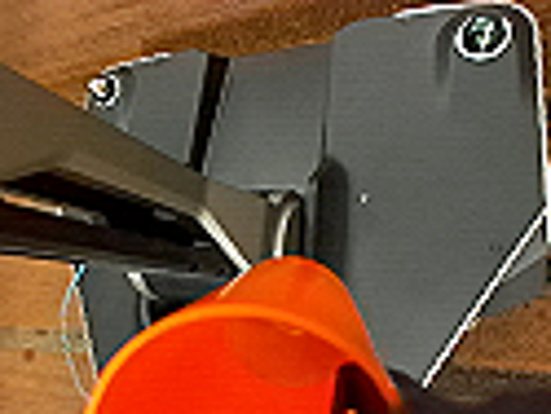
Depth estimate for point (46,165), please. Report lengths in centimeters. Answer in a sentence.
Point (46,165) sits 20.7 cm from the camera.
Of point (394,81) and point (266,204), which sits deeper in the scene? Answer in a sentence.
In this photo, of point (394,81) and point (266,204), the more distant one is point (394,81).
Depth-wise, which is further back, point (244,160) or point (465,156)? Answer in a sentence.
Comparing how far point (244,160) and point (465,156) are from the camera, the farther is point (244,160).
